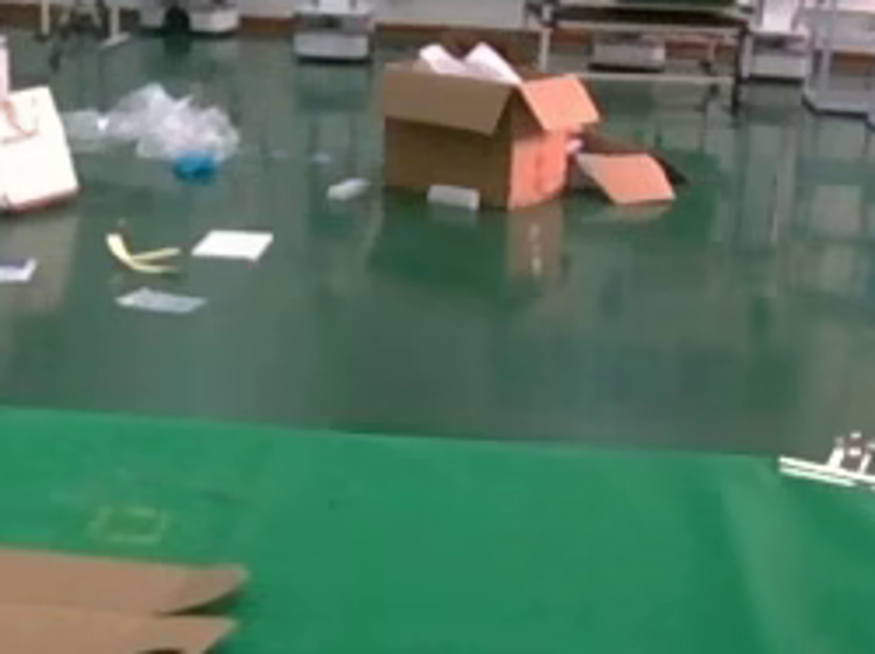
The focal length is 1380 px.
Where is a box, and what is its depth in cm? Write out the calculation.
Position in the image: (477, 134)
Edge pixels: (387, 130), (568, 145)
Span in pixels = sqrt((568 - 387)^2 + (145 - 130)^2) = 182 px
Actual span ≈ 61.1 cm
Distance = focal length * actual span / span in pixels = 1380 * 61.1 / 182 = 463.3 cm
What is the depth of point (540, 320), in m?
3.561
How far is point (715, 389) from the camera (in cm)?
317.4
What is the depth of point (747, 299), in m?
3.828
